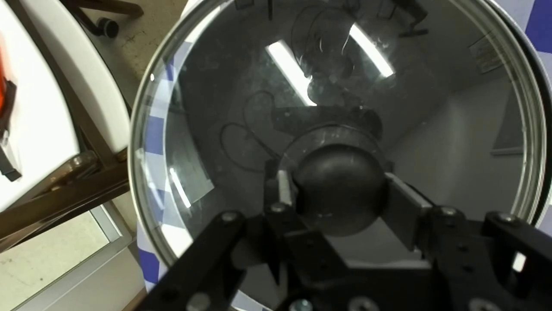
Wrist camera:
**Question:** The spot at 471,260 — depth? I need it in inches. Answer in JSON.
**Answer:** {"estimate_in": 3.6}

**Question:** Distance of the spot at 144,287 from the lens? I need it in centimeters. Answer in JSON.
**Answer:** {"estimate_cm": 110.2}

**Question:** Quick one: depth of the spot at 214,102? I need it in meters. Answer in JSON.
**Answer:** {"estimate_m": 0.201}

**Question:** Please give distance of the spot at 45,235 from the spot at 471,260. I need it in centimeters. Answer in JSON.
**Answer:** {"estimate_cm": 159.9}

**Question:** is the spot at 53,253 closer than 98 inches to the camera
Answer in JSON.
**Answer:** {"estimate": true}

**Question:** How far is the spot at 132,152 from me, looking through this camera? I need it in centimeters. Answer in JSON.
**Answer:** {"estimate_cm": 20.4}

